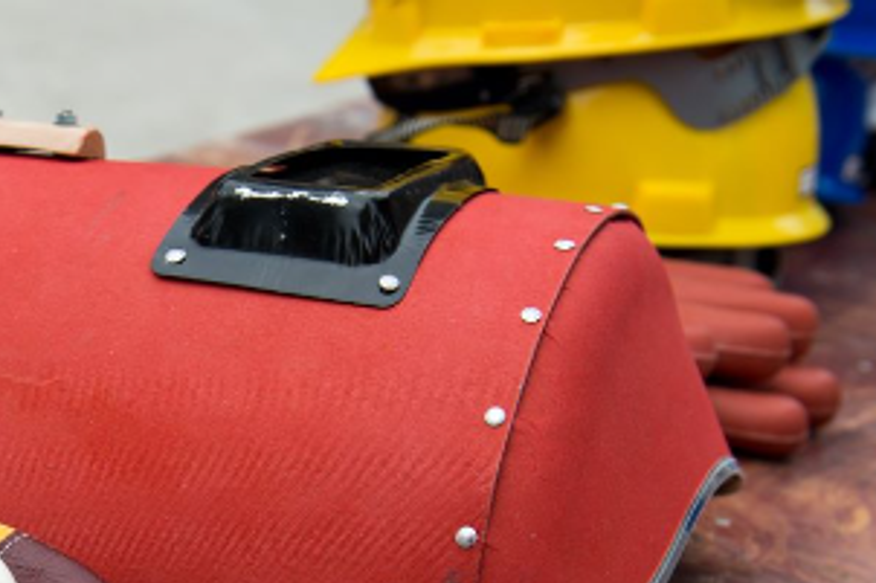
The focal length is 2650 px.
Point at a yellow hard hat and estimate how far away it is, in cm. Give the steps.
Position in the image: (659, 163)
Endpoints: (393, 129), (810, 181)
Apparent size = sqrt((810 - 393)^2 + (181 - 129)^2) = 420 px
True size ≈ 20.6 cm
Distance = focal length * true size / apparent size = 2650 * 20.6 / 420 = 130.0 cm
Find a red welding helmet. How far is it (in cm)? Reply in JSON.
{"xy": [285, 395], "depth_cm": 95.9}
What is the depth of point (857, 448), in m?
1.245
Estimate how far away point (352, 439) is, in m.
0.950
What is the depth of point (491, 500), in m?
0.937
